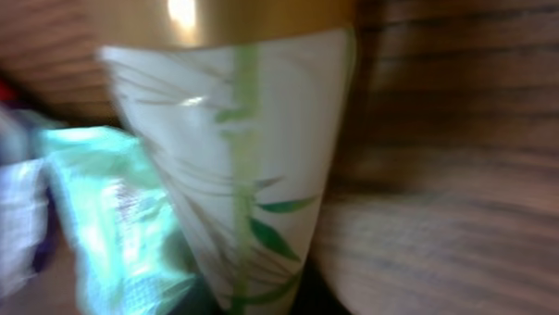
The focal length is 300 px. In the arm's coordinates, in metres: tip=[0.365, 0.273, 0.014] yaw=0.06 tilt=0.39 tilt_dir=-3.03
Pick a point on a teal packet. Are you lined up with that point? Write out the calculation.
Teal packet: at (136, 269)
Spot straight below the gripper: (282, 215)
Gap right in the image ≈ -0.048 m
Gap up in the image ≈ -0.019 m
Image right, in the arm's axes = (cos(yaw), sin(yaw)) = (cos(0.06), sin(0.06)) = (0.998, 0.060)
Image up, in the arm's axes = (-sin(yaw), cos(yaw)) = (-0.060, 0.998)
Move = gap right × image right + gap up × image up = -0.048 × (0.998, 0.060) + (-0.019) × (-0.060, 0.998) = (-0.047, -0.022) m
New position = tip + move = (0.365, 0.273) + (-0.047, -0.022) = (0.318, 0.251) m
Distance to move = √((-0.047)² + (-0.022)²) = 0.052 m
Lined up (within 0.02 m)? 0.052 ≥ 0.02, so no
